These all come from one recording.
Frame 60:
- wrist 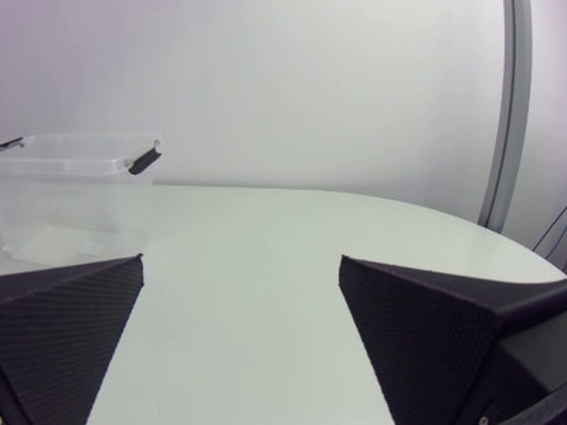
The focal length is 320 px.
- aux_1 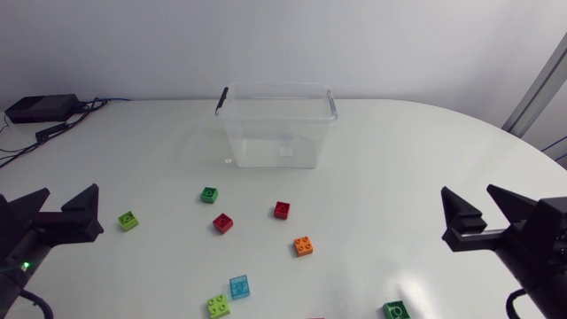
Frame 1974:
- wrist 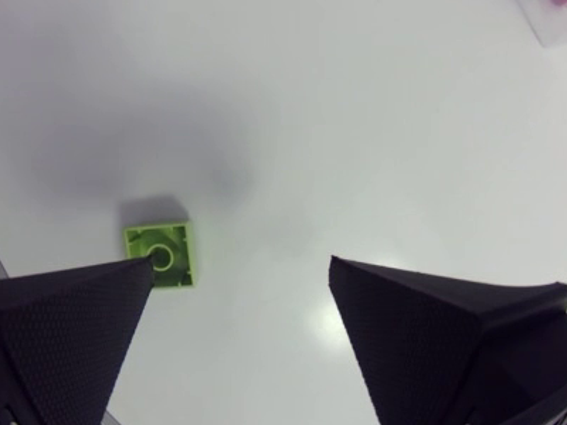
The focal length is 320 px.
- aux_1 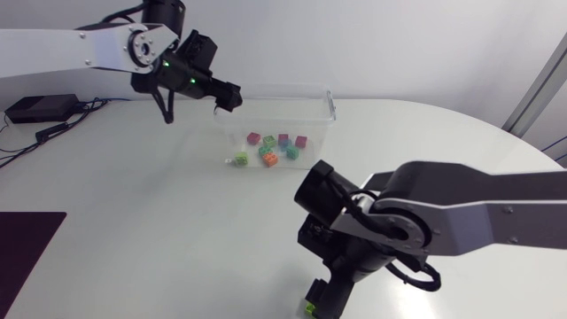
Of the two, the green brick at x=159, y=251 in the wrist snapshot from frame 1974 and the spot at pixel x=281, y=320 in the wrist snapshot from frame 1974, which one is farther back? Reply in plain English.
Between the green brick at x=159, y=251 in the wrist snapshot from frame 1974 and the spot at pixel x=281, y=320 in the wrist snapshot from frame 1974, the one lying at greater depth is the spot at pixel x=281, y=320 in the wrist snapshot from frame 1974.

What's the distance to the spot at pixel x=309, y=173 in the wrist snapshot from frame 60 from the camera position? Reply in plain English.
The spot at pixel x=309, y=173 in the wrist snapshot from frame 60 lies at roughly 81.1 cm from the camera.

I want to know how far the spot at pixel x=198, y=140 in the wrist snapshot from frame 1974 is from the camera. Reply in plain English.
The estimated depth of the spot at pixel x=198, y=140 in the wrist snapshot from frame 1974 from the camera is 16.2 cm.

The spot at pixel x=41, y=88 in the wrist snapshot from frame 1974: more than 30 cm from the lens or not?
no

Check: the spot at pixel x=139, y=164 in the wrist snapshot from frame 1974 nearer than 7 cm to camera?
no

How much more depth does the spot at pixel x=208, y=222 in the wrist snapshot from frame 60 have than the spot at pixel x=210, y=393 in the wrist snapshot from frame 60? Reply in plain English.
The extra depth of the spot at pixel x=208, y=222 in the wrist snapshot from frame 60 over the spot at pixel x=210, y=393 in the wrist snapshot from frame 60 is 33.0 cm.

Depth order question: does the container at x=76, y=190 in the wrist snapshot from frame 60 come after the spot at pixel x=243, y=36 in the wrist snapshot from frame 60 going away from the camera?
no

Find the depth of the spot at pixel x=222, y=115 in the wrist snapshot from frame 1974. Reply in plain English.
Looking through the camera, the spot at pixel x=222, y=115 in the wrist snapshot from frame 1974 is about 16.3 cm away.

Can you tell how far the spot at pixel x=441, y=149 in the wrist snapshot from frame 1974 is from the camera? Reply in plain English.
The distance from the camera to the spot at pixel x=441, y=149 in the wrist snapshot from frame 1974 is 18.6 cm.

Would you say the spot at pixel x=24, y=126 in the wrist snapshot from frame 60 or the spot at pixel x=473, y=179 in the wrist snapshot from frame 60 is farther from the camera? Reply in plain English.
Of the spot at pixel x=24, y=126 in the wrist snapshot from frame 60 and the spot at pixel x=473, y=179 in the wrist snapshot from frame 60, the more distant from the viewpoint is the spot at pixel x=473, y=179 in the wrist snapshot from frame 60.

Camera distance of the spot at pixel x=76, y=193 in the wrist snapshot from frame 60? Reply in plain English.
In camera coordinates, the spot at pixel x=76, y=193 in the wrist snapshot from frame 60 has a depth of 33.7 cm.

